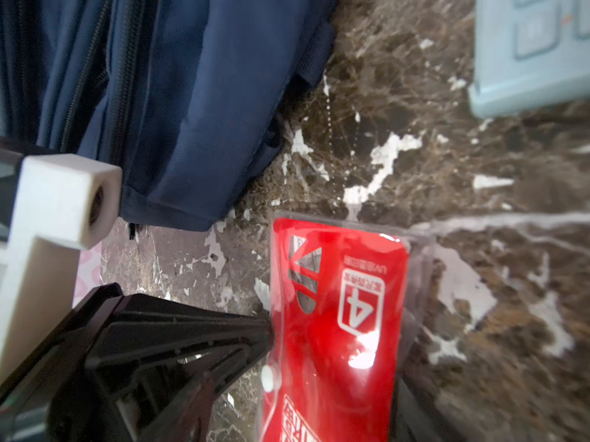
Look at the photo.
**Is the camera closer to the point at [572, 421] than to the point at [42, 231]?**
Yes

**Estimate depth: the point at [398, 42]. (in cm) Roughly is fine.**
Roughly 10 cm

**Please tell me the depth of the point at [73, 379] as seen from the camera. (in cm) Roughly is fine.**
Roughly 9 cm

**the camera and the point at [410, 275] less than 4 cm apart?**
No

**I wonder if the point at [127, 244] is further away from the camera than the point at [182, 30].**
Yes

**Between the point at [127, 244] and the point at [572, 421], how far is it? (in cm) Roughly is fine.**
Roughly 49 cm

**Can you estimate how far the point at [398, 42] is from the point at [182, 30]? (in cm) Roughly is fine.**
Roughly 9 cm

